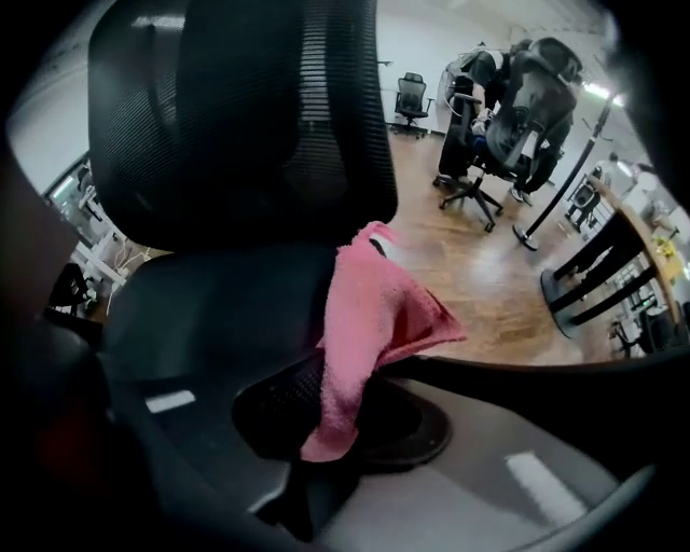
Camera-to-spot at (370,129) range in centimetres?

10.1 centimetres

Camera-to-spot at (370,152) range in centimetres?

11.7 centimetres

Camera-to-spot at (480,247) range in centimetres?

86.2 centimetres

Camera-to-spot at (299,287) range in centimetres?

16.4 centimetres

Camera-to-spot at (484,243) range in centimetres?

88.2 centimetres

